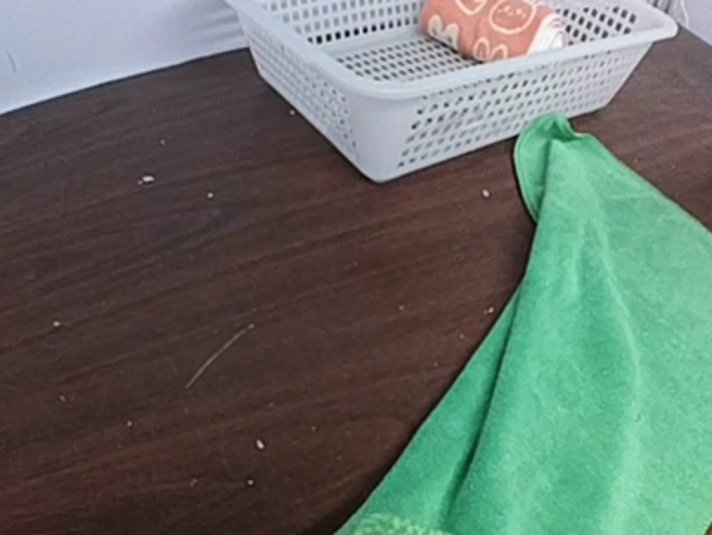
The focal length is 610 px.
### Checking: how far is point (106, 508) from my camera right now? Roughly is fine.
27 cm

### Less than 10 cm from the camera: is that where point (435, 408) is? True or false?
false

### how far away is point (324, 0) from the camera in this shot
Roughly is fine.
55 cm

### Would you say point (130, 477) sits under 10 cm away from the camera? True or false?
false

### what is the distance from camera to point (199, 294) minus the distance to point (232, 466)
Roughly is fine.
8 cm

### Next, the distance between point (468, 384) and point (324, 0). Roughly is fine.
40 cm

